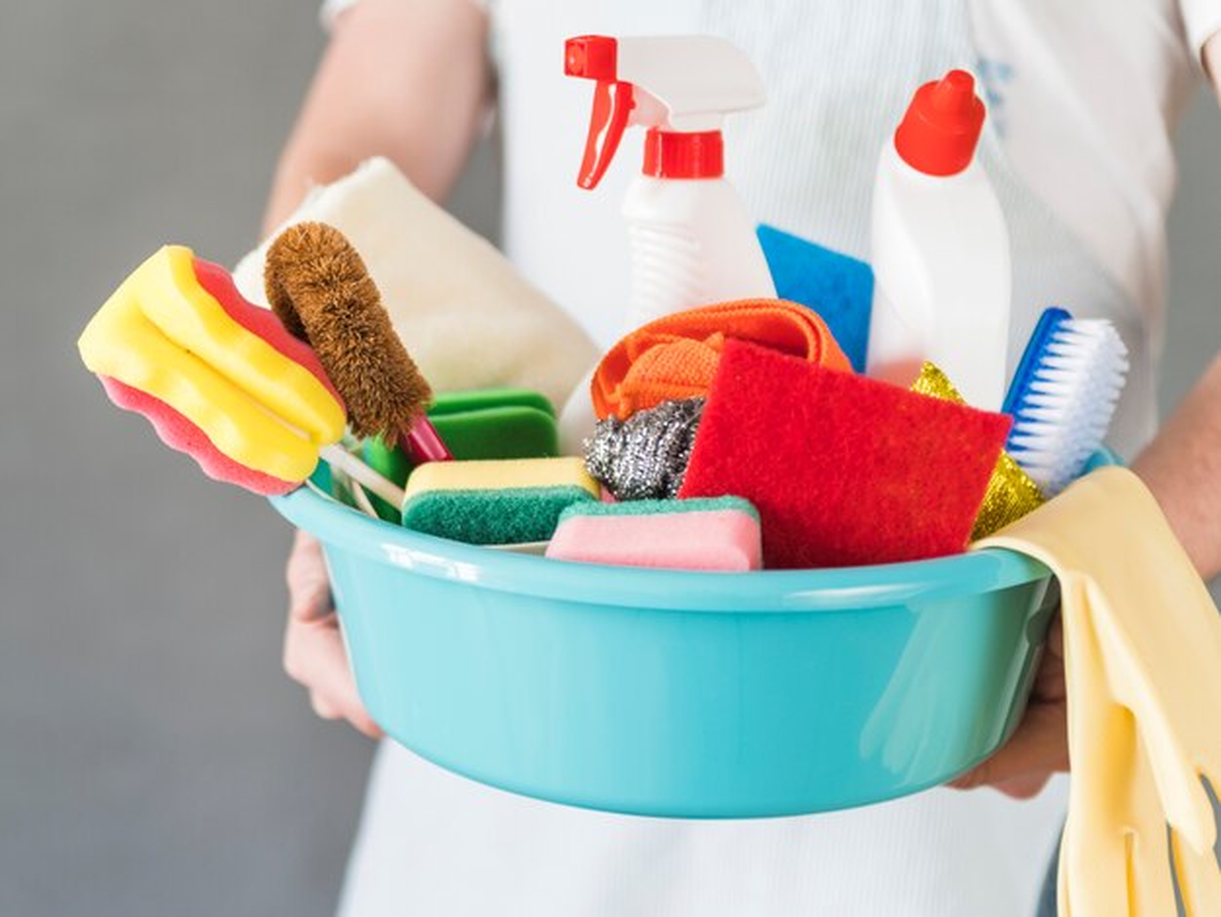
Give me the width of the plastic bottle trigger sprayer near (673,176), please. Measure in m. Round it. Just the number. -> 0.08
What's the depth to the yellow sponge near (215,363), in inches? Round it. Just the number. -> 35
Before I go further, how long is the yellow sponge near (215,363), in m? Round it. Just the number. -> 0.11
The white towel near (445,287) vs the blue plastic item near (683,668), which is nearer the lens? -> blue plastic item
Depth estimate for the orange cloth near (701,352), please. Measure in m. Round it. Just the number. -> 0.95
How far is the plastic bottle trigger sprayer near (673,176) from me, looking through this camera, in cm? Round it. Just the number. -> 100
